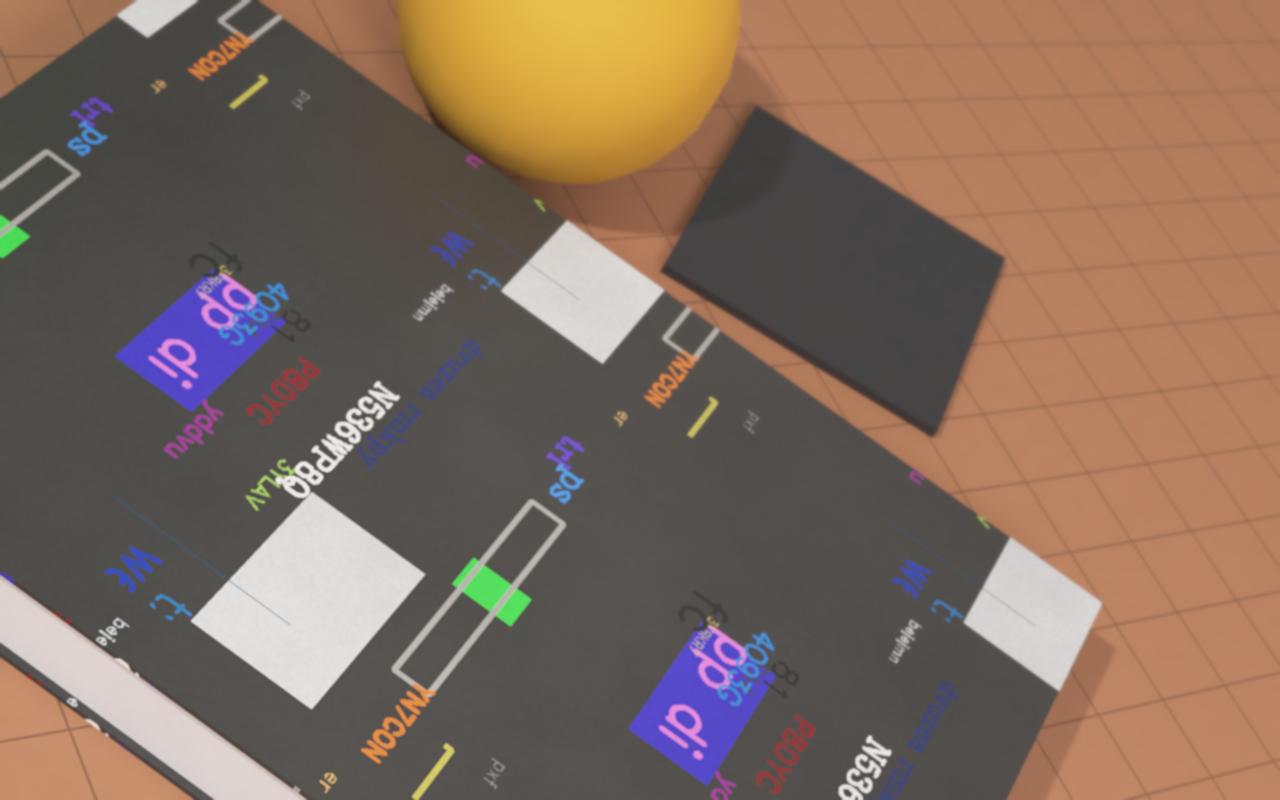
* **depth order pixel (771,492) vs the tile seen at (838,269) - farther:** The tile seen at (838,269).
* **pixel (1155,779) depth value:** 461 mm.
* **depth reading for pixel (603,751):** 388 mm.
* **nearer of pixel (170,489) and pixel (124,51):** Pixel (170,489).
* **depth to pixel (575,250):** 460 mm.
